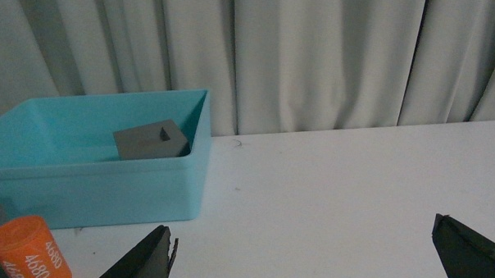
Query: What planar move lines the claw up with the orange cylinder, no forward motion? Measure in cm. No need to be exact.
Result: Aiming the tool tip at the orange cylinder without moving forward requires 23 cm left and 17 cm down.
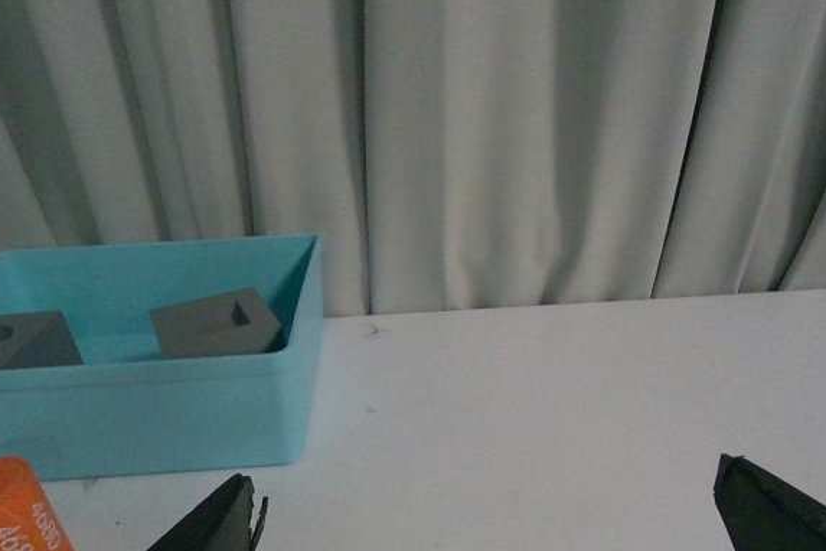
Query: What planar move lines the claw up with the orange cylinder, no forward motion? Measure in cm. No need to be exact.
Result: Aiming the tool tip at the orange cylinder without moving forward requires 23 cm left and 17 cm down.
